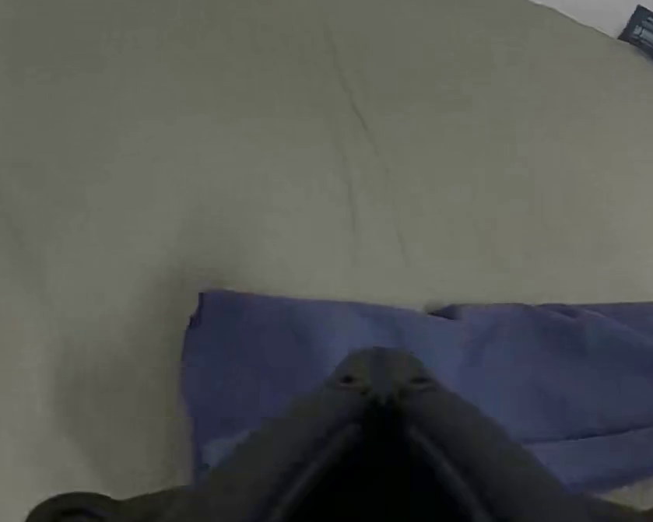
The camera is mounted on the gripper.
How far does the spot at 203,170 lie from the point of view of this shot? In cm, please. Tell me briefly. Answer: Its depth is about 30.2 cm.
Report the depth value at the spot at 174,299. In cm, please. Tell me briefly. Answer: 24.7 cm or so.
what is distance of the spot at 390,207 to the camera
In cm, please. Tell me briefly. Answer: 33.1 cm or so.
